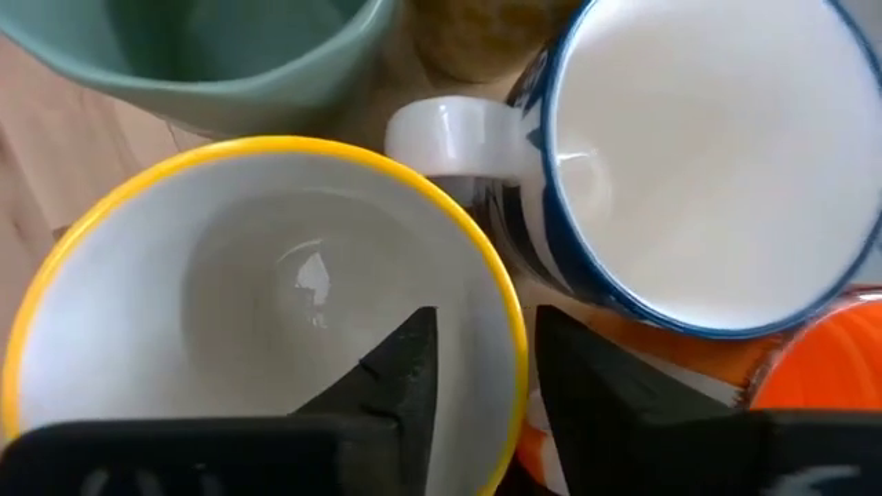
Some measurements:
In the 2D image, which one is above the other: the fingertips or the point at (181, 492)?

In the 2D image, the fingertips are above the point at (181, 492).

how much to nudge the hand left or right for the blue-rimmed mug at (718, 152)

4.6cm right, more or less.

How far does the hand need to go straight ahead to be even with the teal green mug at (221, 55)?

Approx. 9.2cm.

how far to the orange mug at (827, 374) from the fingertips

7.4cm.

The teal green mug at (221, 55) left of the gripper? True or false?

true

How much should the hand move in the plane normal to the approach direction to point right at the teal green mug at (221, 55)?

It's 10.0cm left and 6.5cm up.

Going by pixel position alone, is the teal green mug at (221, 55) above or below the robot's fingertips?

The teal green mug at (221, 55) appears above the robot's fingertips in the photo.

